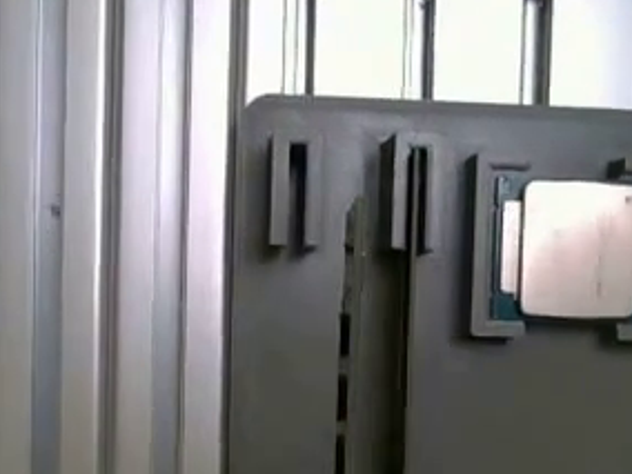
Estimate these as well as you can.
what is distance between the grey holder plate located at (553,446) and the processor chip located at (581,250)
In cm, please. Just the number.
6.5
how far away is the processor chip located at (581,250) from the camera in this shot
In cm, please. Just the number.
27.9
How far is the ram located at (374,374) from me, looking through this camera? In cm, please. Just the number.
28.2
